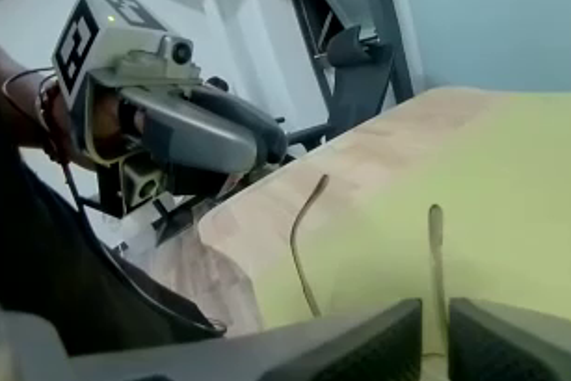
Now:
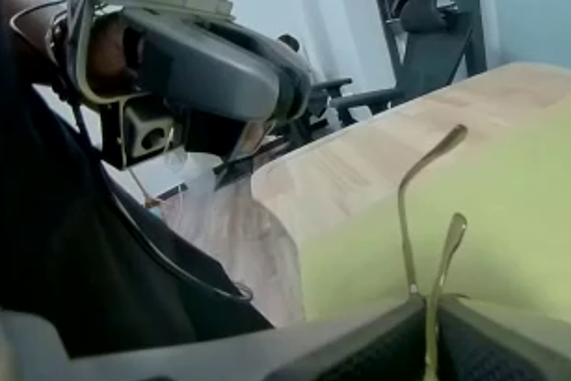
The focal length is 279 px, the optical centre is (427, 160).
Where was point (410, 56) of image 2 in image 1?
[339, 90]
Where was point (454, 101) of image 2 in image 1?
[379, 131]
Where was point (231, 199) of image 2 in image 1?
[175, 253]
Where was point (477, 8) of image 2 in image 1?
[398, 39]
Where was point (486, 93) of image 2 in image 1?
[407, 120]
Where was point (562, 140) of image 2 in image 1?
[472, 155]
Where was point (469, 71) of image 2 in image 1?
[397, 99]
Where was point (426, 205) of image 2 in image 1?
[364, 227]
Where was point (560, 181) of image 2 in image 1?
[470, 190]
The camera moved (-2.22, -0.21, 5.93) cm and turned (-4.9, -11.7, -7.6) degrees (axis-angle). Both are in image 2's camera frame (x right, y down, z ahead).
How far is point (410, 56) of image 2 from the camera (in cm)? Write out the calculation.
In image 1: (339, 90)
Lens distortion: small
With the camera's turn undone = (339, 90) rotated by (4.9, 11.7, 7.6) degrees = (408, 60)
Disparity in y = 60 - 56 = 4 px, too small to triangulate
Estimated depth ≈ 135.0 cm
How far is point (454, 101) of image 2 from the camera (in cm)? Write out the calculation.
In image 1: (379, 131)
Lens distortion: small
With the camera's turn undone = (379, 131) rotated by (4.9, 11.7, 7.6) degrees = (442, 105)
Disparity in x = 442 - 454 = -12 px
Pixels from centre = 442 - 427 = 15 px
Depth = (focal length * move right - pixels from centre * move ahead) / disparity = (279 * (-2.22) - 15 * 5.93) / (-12) = (-619.38 - 88.95) / (-12) = -708.33 / (-12) = 59.0 cm
